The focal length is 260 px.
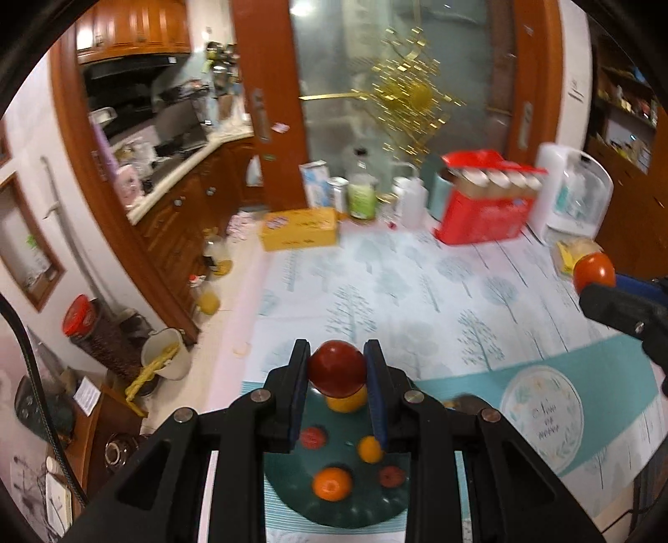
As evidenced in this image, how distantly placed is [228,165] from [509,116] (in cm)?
200.2

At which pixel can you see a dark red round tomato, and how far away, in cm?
(337, 369), 10.8 cm

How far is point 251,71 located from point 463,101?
21.60 inches

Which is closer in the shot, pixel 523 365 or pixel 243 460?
pixel 243 460

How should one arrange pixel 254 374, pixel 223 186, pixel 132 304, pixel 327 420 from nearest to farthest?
pixel 327 420 → pixel 254 374 → pixel 132 304 → pixel 223 186

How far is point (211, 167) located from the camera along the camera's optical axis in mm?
1607

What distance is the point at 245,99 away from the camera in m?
0.505

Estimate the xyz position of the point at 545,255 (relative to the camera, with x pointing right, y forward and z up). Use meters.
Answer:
(0.587, 0.524, 0.078)

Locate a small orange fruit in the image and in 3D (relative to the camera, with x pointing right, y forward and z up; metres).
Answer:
[370,449], at (0.046, 0.263, -0.203)

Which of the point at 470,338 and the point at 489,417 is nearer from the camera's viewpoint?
the point at 489,417

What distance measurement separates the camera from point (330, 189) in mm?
616

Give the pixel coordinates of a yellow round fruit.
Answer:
(346, 401)

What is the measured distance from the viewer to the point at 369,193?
1.905 ft

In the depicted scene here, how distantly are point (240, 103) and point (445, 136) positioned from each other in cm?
212.3

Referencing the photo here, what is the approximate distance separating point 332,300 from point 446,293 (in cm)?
22.6

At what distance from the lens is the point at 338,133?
58.6 centimetres

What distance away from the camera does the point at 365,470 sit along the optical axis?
0.265 meters

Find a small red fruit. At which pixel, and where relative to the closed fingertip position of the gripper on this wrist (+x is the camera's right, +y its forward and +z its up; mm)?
(313, 437), offset (-23, 151, -160)

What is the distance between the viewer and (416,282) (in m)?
0.496

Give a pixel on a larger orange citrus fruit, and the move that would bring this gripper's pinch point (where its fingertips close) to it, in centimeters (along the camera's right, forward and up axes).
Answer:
(332,483), offset (0.0, 10.1, -19.8)

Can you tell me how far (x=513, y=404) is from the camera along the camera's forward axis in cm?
29.7

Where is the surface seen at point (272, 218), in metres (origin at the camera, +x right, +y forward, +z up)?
(-0.150, 0.618, 0.162)
